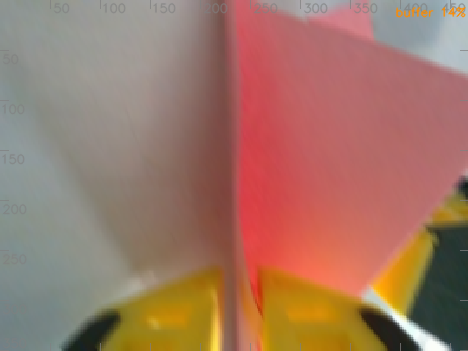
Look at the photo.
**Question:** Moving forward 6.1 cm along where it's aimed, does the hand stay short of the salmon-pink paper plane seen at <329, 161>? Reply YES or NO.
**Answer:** NO

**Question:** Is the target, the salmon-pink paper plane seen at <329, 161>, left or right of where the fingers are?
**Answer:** right

